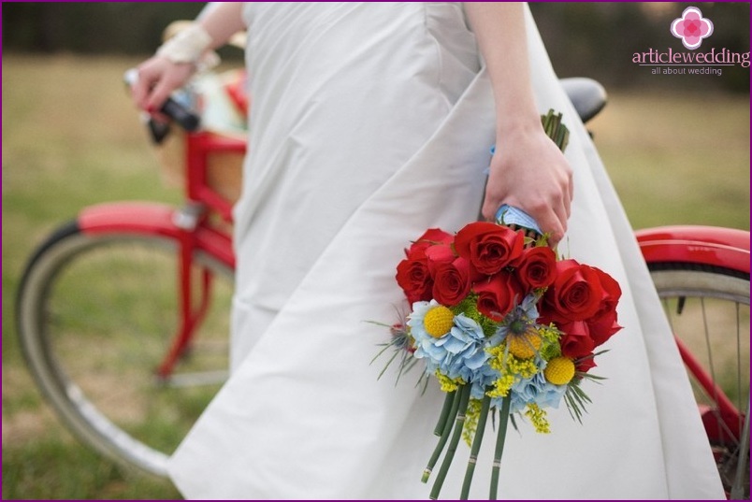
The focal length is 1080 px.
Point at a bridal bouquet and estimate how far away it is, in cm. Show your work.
Position in the image: (499, 329)
Edges: (466, 497), (550, 113)
Apparent span = sqrt((550 - 466)^2 + (497 - 113)^2) = 393 px
Physical span ≈ 40.5 cm
Depth = focal length * physical span / apparent span = 1080 * 40.5 / 393 = 111.3 cm
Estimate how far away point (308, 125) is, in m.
1.296
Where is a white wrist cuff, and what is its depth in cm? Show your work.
Position in the image: (186, 45)
Edges: (158, 55), (209, 35)
Apparent span = sqrt((209 - 158)^2 + (55 - 35)^2) = 55 px
Physical span ≈ 7.7 cm
Depth = focal length * physical span / apparent span = 1080 * 7.7 / 55 = 151.2 cm
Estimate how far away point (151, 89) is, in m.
1.557
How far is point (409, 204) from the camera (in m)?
1.248
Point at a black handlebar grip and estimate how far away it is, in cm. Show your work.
Position in the image: (170, 107)
Edges: (125, 72), (197, 127)
Apparent span = sqrt((197 - 125)^2 + (127 - 72)^2) = 91 px
Physical span ≈ 13.1 cm
Depth = focal length * physical span / apparent span = 1080 * 13.1 / 91 = 155.5 cm
